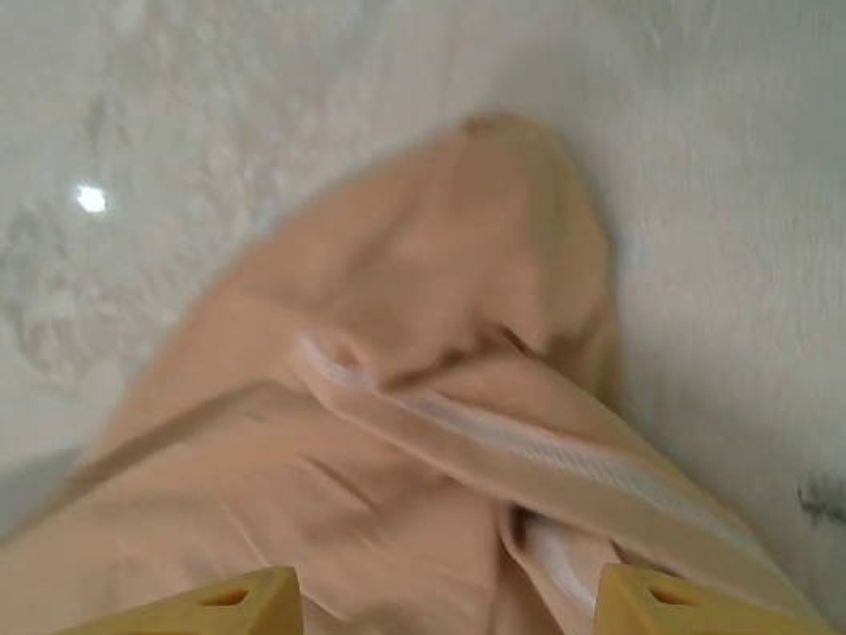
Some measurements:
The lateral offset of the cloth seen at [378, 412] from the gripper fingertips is 2.1 centimeters to the left.
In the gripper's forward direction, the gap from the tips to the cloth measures 8.7 centimeters.
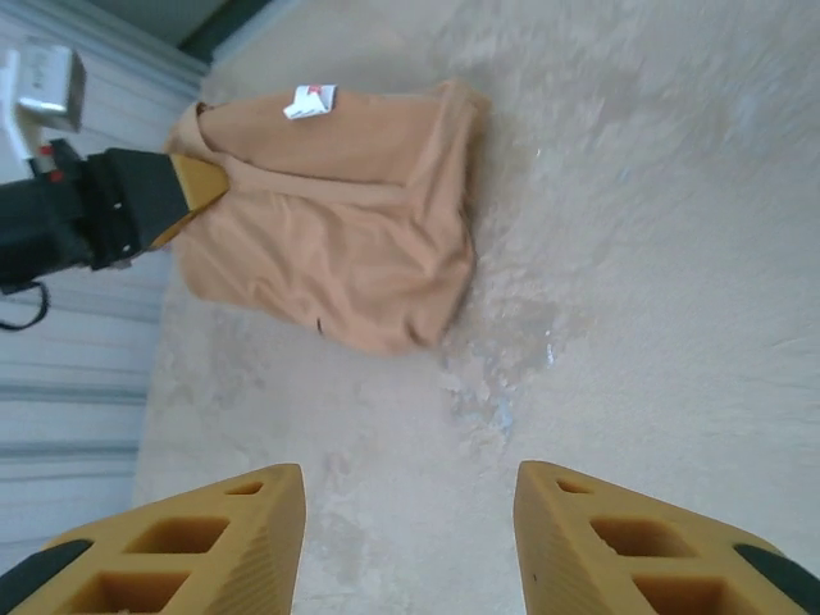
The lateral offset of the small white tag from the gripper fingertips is 6.2 centimeters to the left.
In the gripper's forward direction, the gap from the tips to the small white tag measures 26.8 centimeters.
